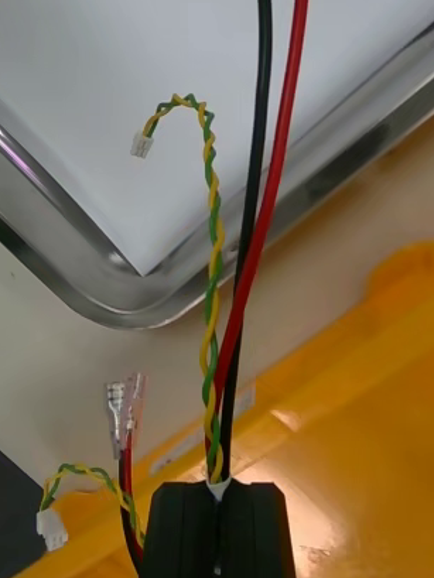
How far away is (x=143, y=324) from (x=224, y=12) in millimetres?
137

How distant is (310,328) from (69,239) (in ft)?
0.40

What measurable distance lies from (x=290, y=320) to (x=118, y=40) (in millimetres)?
151

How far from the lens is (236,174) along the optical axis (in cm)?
24.2

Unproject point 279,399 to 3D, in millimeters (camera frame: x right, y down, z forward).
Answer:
(24, 41, 216)

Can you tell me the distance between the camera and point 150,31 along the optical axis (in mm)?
220

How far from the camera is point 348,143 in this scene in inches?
8.03

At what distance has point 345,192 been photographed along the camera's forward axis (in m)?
0.24

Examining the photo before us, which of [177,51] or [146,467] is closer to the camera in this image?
[177,51]

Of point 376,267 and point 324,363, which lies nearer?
point 324,363

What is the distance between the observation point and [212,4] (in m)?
0.21

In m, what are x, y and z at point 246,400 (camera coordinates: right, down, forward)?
(0.014, 0.051, 0.265)

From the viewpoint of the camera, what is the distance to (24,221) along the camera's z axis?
247mm

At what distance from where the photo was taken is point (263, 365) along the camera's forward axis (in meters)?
0.29

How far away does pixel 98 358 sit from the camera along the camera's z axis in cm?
30.6

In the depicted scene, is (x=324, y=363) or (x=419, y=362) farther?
(x=419, y=362)

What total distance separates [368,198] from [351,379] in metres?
0.08

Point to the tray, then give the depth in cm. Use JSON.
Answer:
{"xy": [78, 272], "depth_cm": 25.5}
